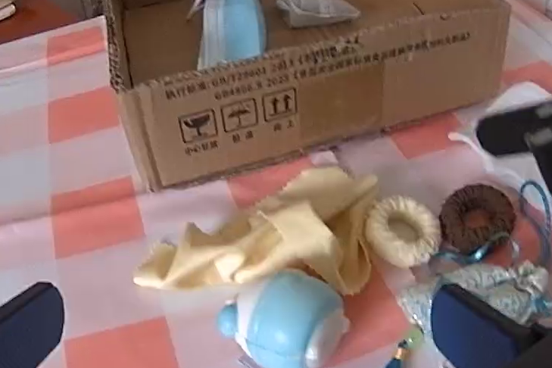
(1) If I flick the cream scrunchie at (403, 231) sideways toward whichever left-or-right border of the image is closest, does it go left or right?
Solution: Right
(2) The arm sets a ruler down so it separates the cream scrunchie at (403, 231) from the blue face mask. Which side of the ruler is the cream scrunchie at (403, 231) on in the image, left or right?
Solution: Right
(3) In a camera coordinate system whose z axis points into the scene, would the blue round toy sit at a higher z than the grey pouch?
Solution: No
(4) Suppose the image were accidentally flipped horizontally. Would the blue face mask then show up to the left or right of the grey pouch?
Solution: Right
